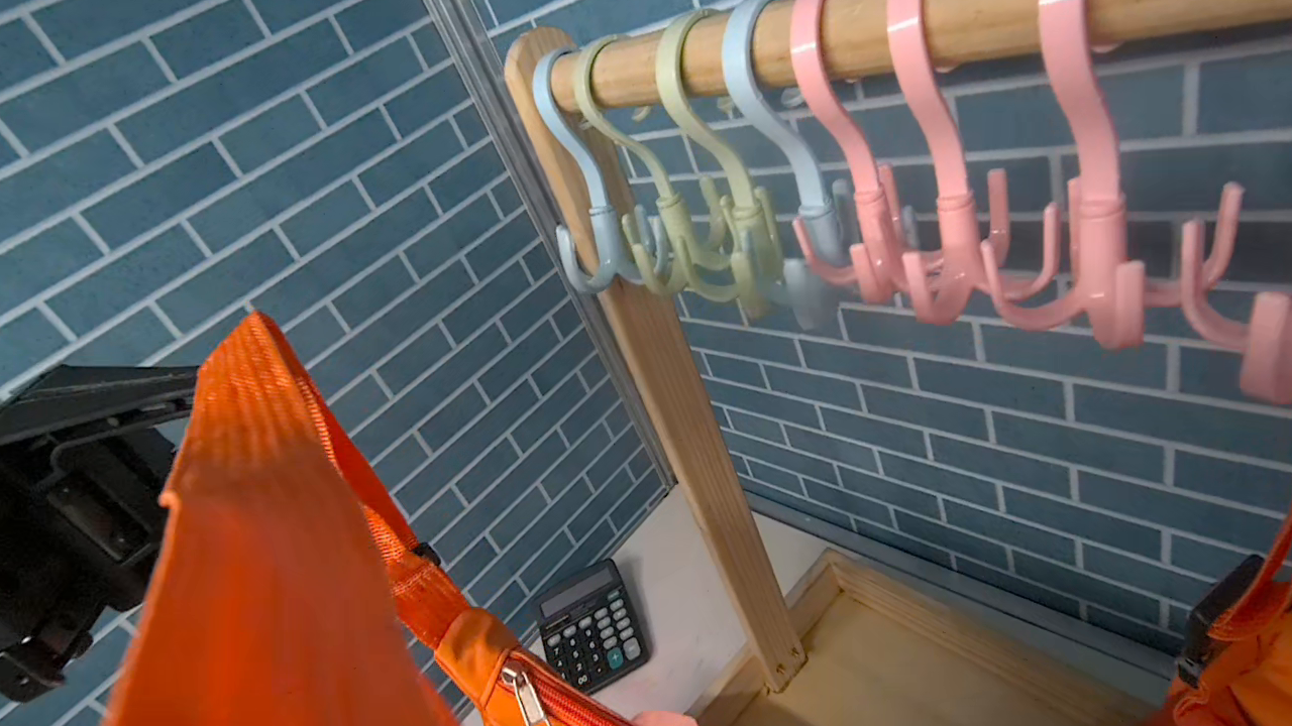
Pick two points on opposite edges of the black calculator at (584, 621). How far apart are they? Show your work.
Actual span ≈ 13.7 cm
Edges: (565, 578), (612, 680)
Apparent span = sqrt((612 - 565)^2 + (680 - 578)^2) = 112 px
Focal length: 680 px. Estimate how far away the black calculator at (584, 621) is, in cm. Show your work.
Distance = focal length * actual span / apparent span = 680 * 13.7 / 112 = 83.2 cm
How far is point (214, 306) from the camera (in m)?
0.632
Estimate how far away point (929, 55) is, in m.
0.206
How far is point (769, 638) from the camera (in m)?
0.653
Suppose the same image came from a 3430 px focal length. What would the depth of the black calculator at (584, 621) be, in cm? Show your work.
Distance = focal length * actual span / apparent span = 3430 * 13.7 / 112 = 419.6 cm
